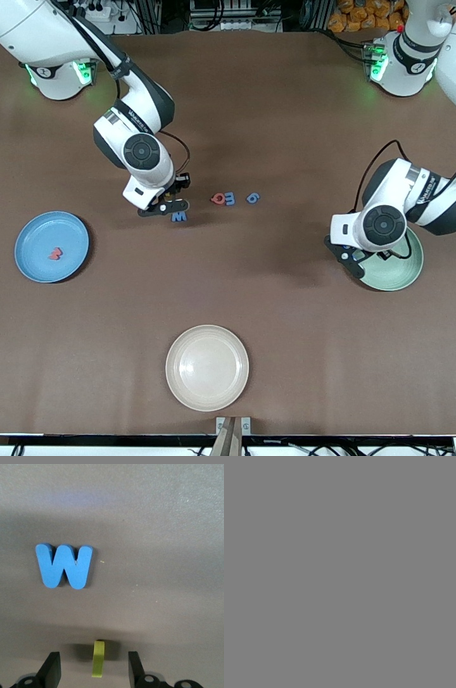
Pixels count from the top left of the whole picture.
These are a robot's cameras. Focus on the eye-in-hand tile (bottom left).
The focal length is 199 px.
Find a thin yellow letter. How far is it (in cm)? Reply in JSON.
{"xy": [98, 658], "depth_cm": 15.1}
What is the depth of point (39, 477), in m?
0.127
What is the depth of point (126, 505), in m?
0.132
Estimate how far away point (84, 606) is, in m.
0.158
